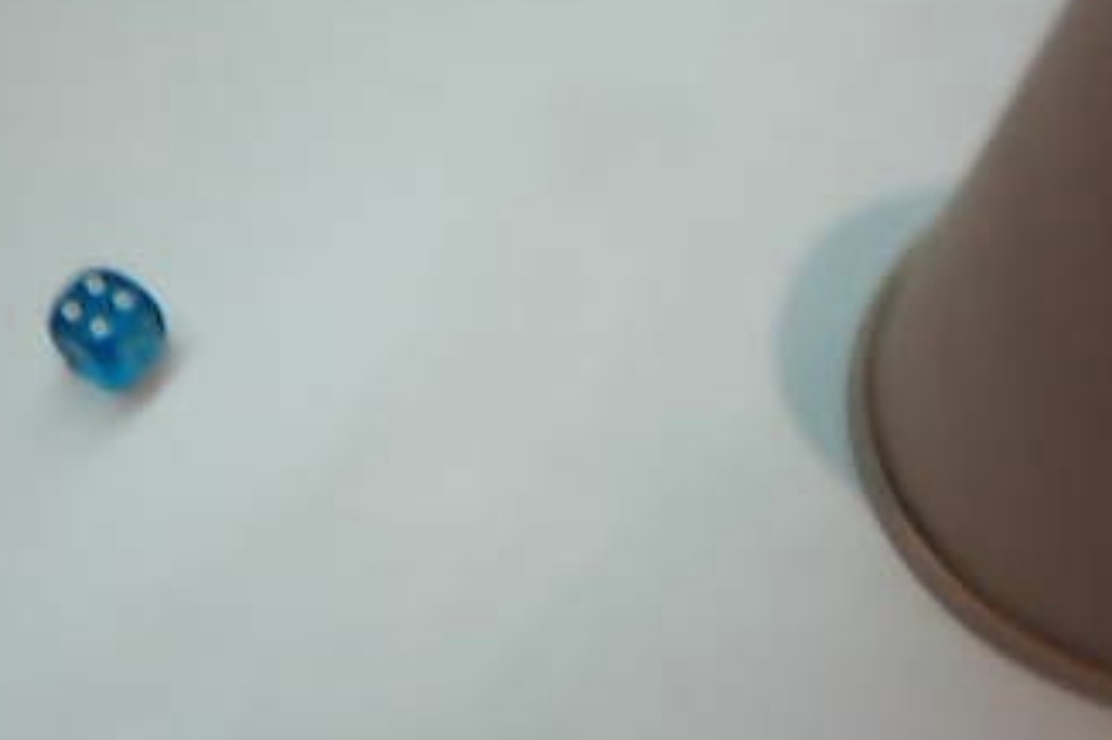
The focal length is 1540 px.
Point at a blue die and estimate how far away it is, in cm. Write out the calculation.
Position in the image: (104, 325)
Edge pixels: (66, 288), (148, 370)
Span in pixels = sqrt((148 - 66)^2 + (370 - 288)^2) = 116 px
True span: about 1.5 cm
Depth = focal length * true span / span in pixels = 1540 * 1.5 / 116 = 19.9 cm
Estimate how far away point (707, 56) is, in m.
0.23
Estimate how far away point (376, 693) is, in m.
0.18
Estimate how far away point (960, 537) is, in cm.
17.8
